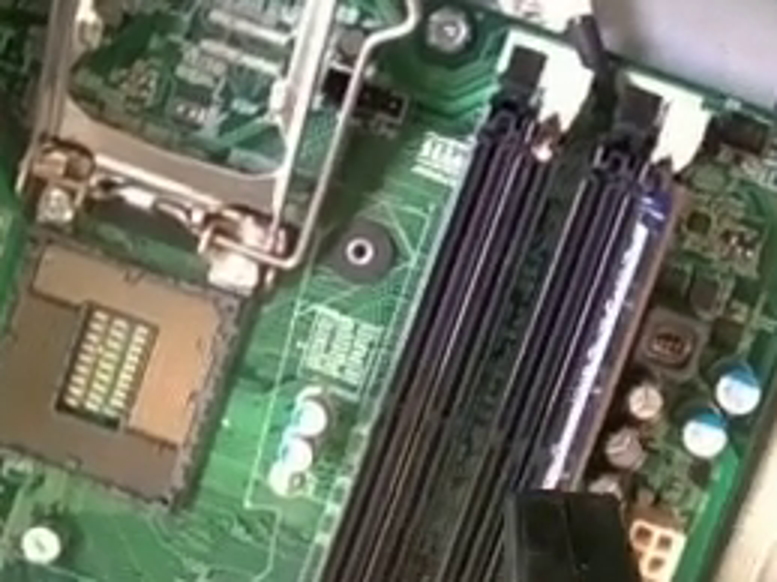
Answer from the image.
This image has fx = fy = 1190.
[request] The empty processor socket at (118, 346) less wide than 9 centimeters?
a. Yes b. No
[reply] a
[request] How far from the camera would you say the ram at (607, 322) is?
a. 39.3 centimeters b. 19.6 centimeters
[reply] b
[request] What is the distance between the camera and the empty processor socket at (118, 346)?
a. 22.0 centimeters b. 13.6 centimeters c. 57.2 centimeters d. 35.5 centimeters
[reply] a
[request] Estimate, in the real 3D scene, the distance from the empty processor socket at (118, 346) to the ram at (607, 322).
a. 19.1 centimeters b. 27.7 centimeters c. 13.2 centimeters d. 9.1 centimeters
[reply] d
